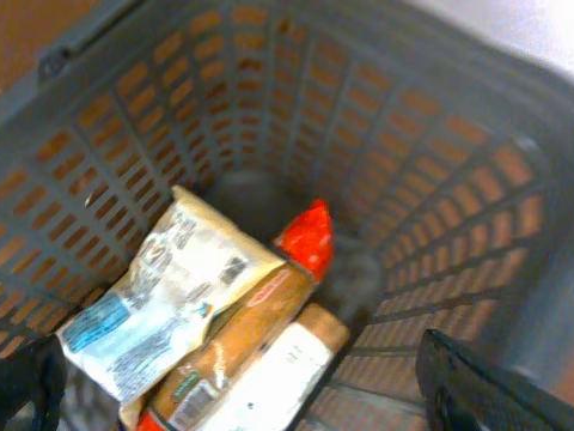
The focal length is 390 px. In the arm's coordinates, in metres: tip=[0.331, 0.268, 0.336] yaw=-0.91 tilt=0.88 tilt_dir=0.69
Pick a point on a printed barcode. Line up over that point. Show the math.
Printed barcode: pixel (236, 265)
Going straight down, the gripper lands at: (254, 380)
Gap right in the picture ≈ -0.016 m
Gap up in the picture ≈ 0.096 m
Picture right, in the arm's axes = (cos(yaw), sin(yaw)) = (cos(-0.91), sin(-0.91)) = (0.614, -0.790)
Picture up, in the arm's axes = (-sin(yaw), cos(yaw)) = (0.790, 0.614)
Move = gap right × picture right + gap up × picture up = -0.016 × (0.614, -0.790) + 0.096 × (0.790, 0.614) = (0.066, 0.072) m
Goal = tip + move = (0.331, 0.268) + (0.066, 0.072) = (0.397, 0.340) m
Length of the move = √(0.066² + 0.072²) = 0.098 m
Already lined up (within 0.02 m)? 0.098 ≥ 0.02, so no
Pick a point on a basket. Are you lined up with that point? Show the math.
Basket: pixel (336, 96)
Going straight down, the gripper lands at: (254, 380)
Gap right in the picture ≈ 0.066 m
Gap up in the picture ≈ 0.198 m
Picture right, in the arm's axes = (cos(yaw), sin(yaw)) = (cos(-0.91), sin(-0.91)) = (0.614, -0.790)
Picture up, in the arm's axes = (-sin(yaw), cos(yaw)) = (0.790, 0.614)
Move = gap right × picture right + gap up × picture up = 0.066 × (0.614, -0.790) + 0.198 × (0.790, 0.614) = (0.197, 0.069) m
Goal = tip + move = (0.331, 0.268) + (0.197, 0.069) = (0.528, 0.337) m
Length of the move = √(0.197² + 0.069²) = 0.209 m
Lined up (within 0.02 m)? 0.209 ≥ 0.02, so no
